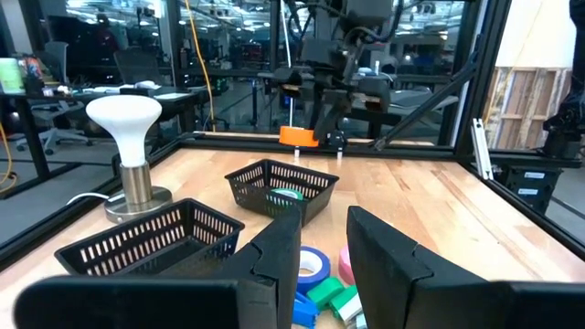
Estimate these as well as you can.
Input: For someone facing the lens head-on, which arm, right or left, could reach the white lamp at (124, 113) without crossing their body?
Output: right
Input: Is the pixel column number of the white lamp lower than that of the image's centre column?
Output: yes
